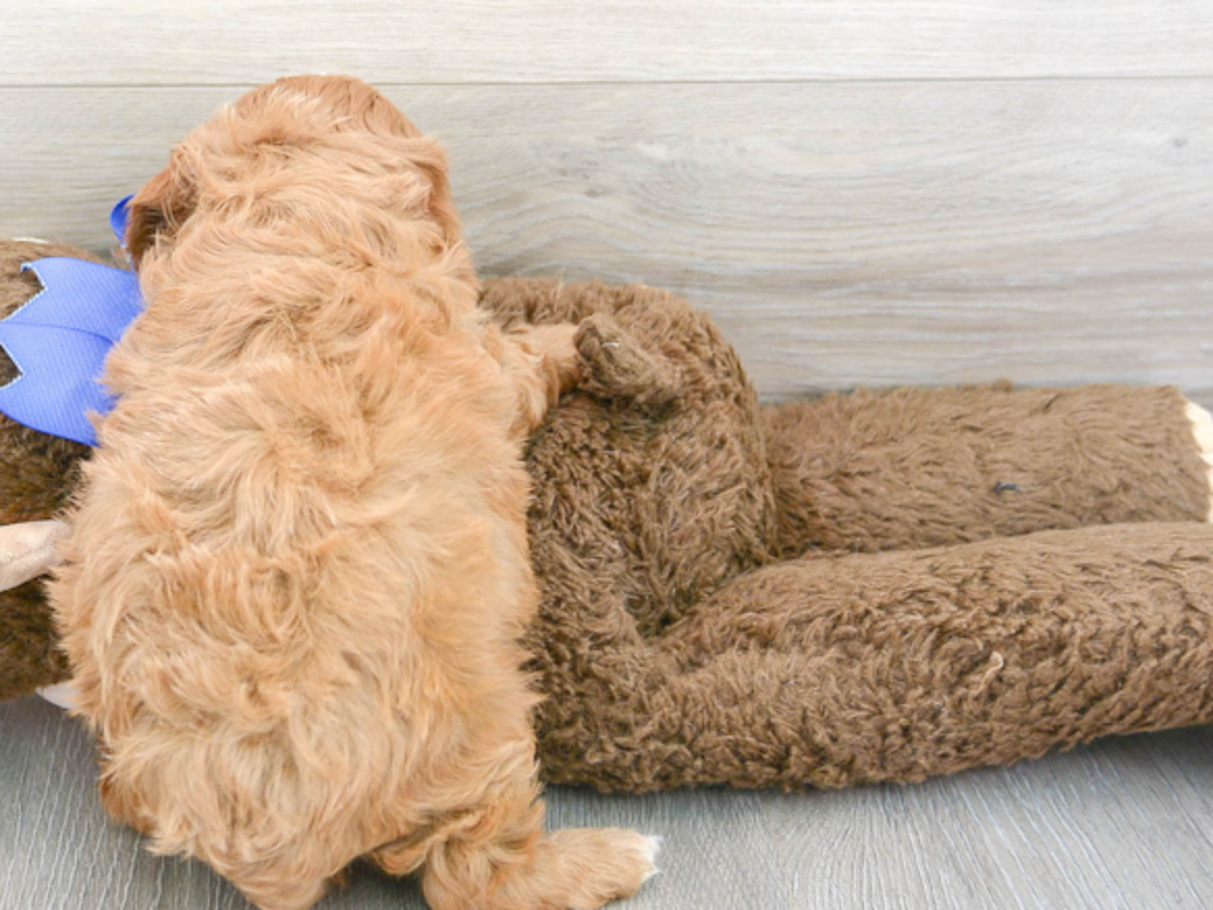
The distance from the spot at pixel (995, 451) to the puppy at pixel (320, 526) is 0.322 m.
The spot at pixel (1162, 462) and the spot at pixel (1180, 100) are 0.147 m apart.
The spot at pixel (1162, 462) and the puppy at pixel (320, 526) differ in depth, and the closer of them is the puppy at pixel (320, 526).
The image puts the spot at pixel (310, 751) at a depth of 0.508 m.
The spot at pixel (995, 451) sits 0.693 m from the camera.
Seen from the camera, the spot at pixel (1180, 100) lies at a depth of 0.696 m.
